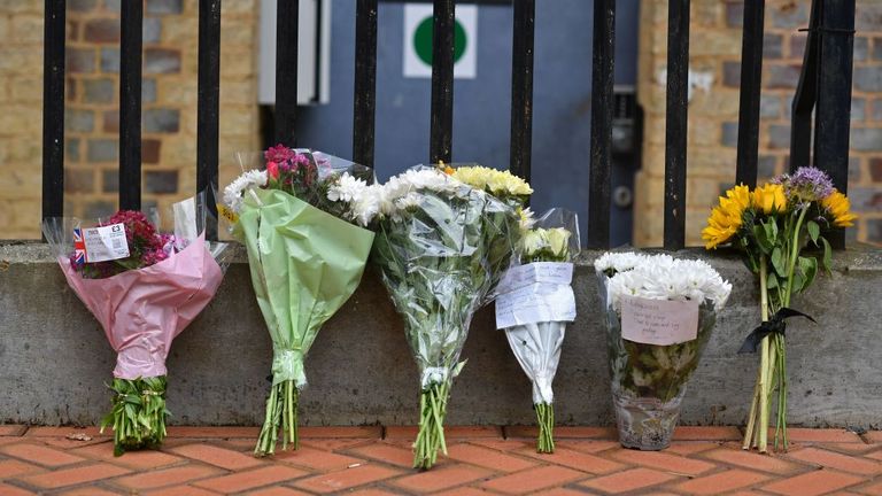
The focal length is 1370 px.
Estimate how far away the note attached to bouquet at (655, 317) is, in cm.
362.5
